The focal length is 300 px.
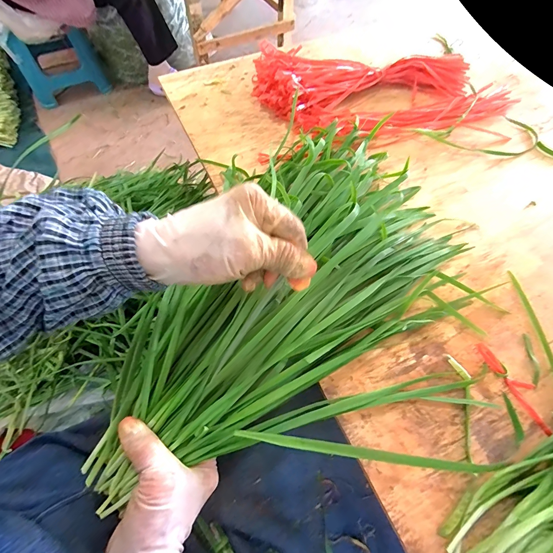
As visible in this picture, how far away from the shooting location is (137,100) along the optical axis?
1.258 m

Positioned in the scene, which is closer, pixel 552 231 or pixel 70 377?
pixel 552 231

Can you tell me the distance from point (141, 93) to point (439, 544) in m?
1.596

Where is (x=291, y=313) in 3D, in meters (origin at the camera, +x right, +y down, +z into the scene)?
(0.013, 0.033, 0.274)

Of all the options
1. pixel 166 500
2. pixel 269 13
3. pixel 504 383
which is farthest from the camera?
pixel 269 13

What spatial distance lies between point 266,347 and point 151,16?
1.297 meters

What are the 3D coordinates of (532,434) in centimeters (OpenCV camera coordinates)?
(22.8, 14.0, 27.0)

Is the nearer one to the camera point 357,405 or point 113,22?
point 357,405

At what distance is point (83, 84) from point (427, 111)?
1.425 meters

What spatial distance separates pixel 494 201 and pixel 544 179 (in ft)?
0.305

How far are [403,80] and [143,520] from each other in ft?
2.099

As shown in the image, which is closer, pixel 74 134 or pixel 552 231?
pixel 552 231

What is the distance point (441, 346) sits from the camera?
1.008 feet

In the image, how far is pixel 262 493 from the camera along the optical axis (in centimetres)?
30.7

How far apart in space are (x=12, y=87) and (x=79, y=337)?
141.5cm

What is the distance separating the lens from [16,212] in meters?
0.196

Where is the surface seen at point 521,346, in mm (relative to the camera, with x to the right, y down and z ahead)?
(247, 70, 306)

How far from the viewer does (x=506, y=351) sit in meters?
0.304

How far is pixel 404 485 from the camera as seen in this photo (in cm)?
25.2

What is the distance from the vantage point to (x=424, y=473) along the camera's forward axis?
25.5 cm

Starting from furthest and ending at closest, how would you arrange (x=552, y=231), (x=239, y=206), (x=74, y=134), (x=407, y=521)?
(x=74, y=134)
(x=552, y=231)
(x=407, y=521)
(x=239, y=206)

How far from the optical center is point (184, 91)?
50.5 centimetres

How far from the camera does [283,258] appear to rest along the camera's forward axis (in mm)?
204
